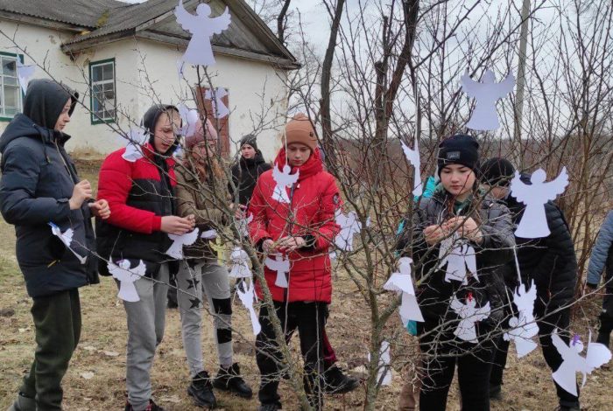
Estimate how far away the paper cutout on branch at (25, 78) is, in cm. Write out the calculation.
Edges: (22, 62), (22, 93)
True size ≈ 14.4 cm
Apparent size = 93 − 62 = 31 px
Focal length ≈ 540 px
Distance from the camera = focal length × true size ÷ apparent size = 540 × 14.4 ÷ 31 = 250.8 cm
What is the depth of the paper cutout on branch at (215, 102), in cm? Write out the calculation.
Edges: (216, 87), (216, 118)
True size ≈ 11.6 cm
Apparent size = 118 − 87 = 31 px
Distance from the camera = focal length × true size ÷ apparent size = 540 × 11.6 ÷ 31 = 202.1 cm
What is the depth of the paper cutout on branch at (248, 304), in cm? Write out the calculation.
Edges: (243, 279), (255, 335)
True size ≈ 19.7 cm
Apparent size = √((255 − 243)² + (335 − 279)²) = 57 px
Distance from the camera = focal length × true size ÷ apparent size = 540 × 19.7 ÷ 57 = 186.6 cm
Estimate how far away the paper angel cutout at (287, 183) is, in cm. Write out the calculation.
Edges: (286, 163), (285, 203)
True size ≈ 16.5 cm
Apparent size = √((286 − 285)² + (203 − 163)²) = 40 px
Distance from the camera = focal length × true size ÷ apparent size = 540 × 16.5 ÷ 40 = 222.8 cm
